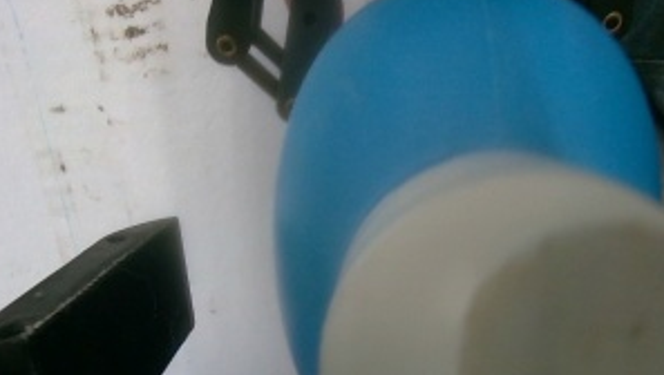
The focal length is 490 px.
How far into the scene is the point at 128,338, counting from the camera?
80 millimeters
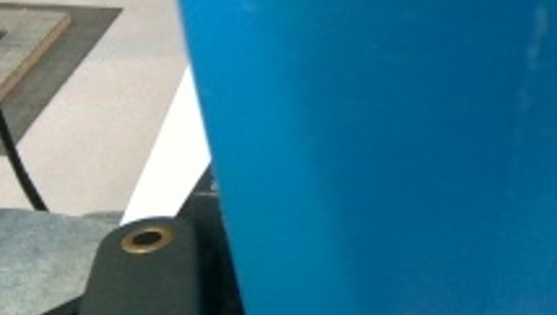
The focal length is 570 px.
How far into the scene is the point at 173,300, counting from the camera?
70 millimeters
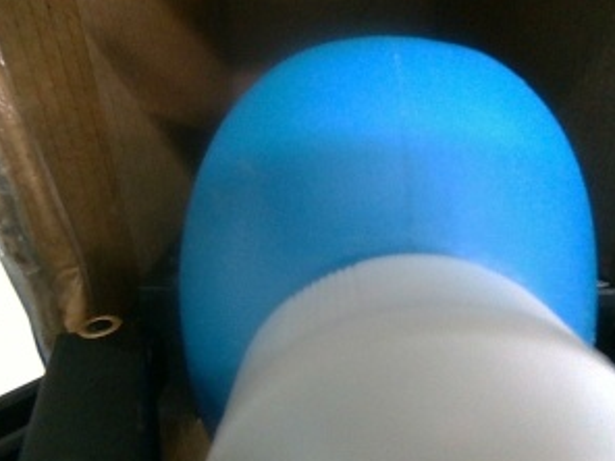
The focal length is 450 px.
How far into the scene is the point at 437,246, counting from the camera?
74 millimeters
